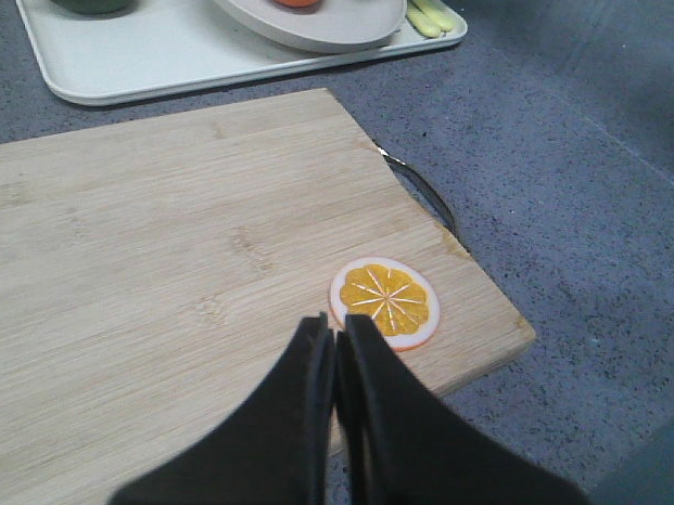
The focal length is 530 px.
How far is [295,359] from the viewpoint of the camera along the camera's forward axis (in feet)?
0.331

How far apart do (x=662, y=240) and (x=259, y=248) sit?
0.898 feet

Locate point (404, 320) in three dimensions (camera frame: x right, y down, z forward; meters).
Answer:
(0.035, 0.035, 0.277)

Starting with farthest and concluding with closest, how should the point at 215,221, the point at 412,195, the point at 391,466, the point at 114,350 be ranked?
the point at 412,195 > the point at 215,221 > the point at 114,350 > the point at 391,466

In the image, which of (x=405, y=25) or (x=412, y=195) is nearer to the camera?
(x=412, y=195)

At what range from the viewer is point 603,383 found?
0.287m

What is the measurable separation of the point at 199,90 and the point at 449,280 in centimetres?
24.0

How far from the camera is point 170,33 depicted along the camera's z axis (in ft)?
1.450

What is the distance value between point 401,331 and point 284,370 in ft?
0.597

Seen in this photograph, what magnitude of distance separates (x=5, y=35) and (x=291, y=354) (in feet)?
1.439

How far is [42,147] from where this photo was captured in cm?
31.8

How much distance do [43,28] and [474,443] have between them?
47.4 cm

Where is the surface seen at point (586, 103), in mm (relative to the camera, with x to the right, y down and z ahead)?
(220, -131, 467)

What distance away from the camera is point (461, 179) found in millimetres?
377

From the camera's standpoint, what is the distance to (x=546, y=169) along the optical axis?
398mm

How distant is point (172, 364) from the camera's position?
0.809 ft

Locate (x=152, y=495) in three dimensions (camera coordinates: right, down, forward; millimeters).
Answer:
(-20, 27, 60)

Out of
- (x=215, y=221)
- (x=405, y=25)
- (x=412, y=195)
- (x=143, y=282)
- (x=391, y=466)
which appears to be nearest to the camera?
(x=391, y=466)

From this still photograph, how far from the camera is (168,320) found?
0.854ft

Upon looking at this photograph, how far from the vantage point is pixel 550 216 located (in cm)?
36.6

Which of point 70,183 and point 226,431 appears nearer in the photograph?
point 226,431

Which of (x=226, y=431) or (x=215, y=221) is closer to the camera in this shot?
(x=226, y=431)

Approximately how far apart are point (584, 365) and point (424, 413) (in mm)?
247
